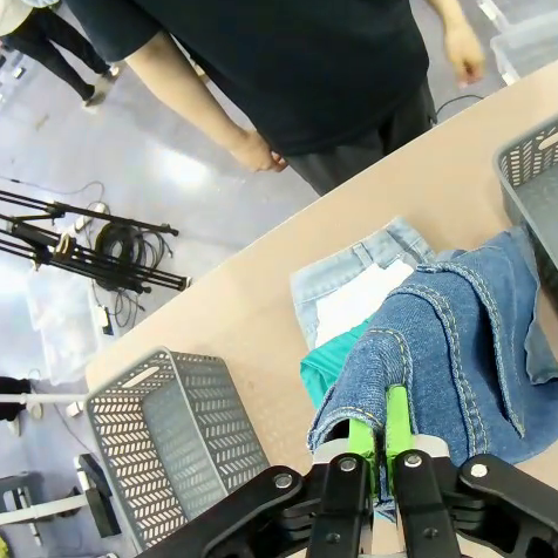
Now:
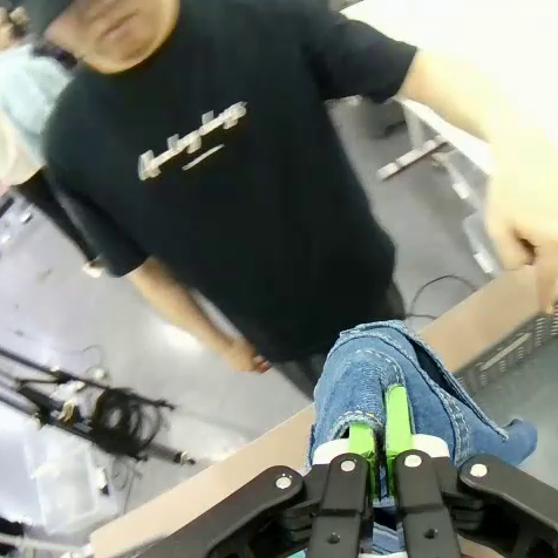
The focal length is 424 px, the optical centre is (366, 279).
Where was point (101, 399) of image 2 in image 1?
[102, 234]
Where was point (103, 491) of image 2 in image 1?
[107, 330]
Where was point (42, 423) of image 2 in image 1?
[38, 264]
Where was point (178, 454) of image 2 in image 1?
[182, 281]
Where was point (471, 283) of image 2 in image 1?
hidden
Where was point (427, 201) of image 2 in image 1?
hidden
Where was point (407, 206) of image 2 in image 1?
[429, 22]
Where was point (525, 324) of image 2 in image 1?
out of view
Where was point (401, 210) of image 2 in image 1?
[423, 25]
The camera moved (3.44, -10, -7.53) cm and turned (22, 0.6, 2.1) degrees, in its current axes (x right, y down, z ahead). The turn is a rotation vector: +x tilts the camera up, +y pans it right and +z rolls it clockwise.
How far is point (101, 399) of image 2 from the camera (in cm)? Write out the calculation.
Same point in image 1: (102, 234)
Lens distortion: too large to triangulate
Estimated depth ≈ 196.7 cm
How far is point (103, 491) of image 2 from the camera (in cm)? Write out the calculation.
Same point in image 1: (107, 330)
Lens distortion: too large to triangulate
Estimated depth ≈ 158.8 cm
